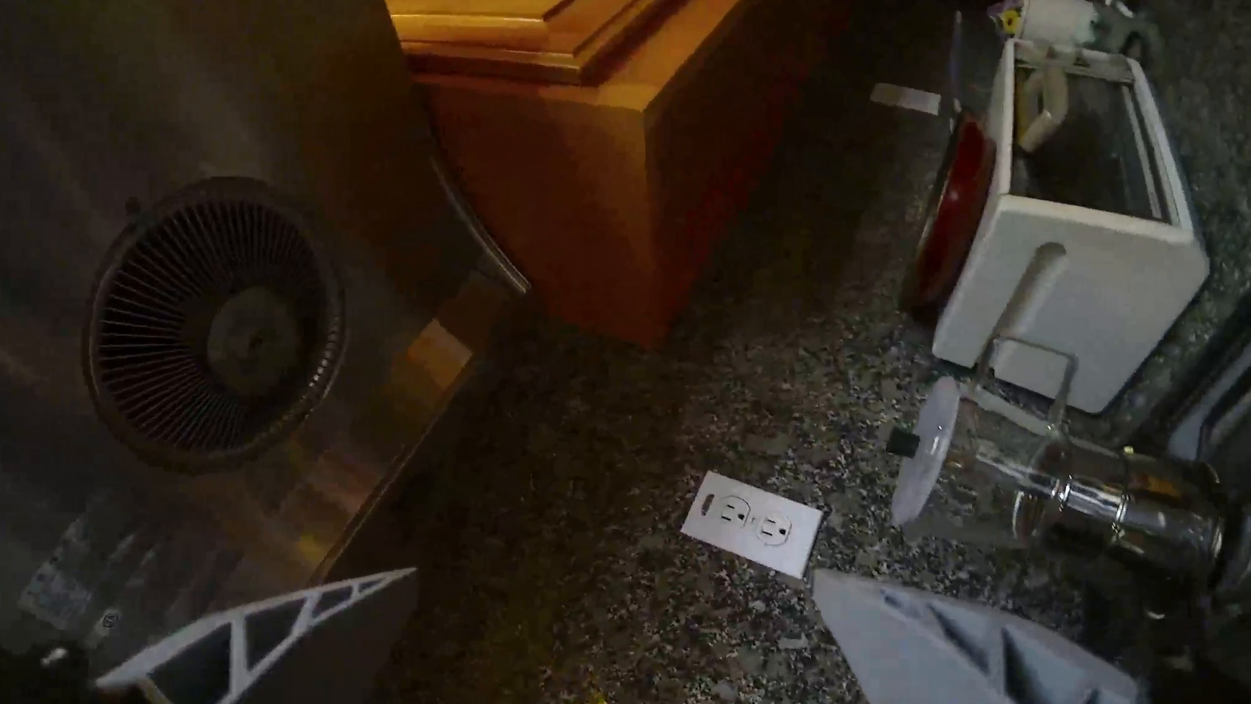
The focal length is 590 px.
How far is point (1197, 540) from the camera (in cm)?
28.2
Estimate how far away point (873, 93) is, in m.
0.930
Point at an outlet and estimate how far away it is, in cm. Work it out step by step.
Location: (752, 522)
Opposite edges: (692, 503), (813, 546)
Size in pixels = √((813 − 692)² + (546 − 503)²) = 128 px
True size ≈ 11.4 cm
Distance = focal length × true size / size in pixels = 590 × 11.4 / 128 = 52.5 cm
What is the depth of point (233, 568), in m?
0.465
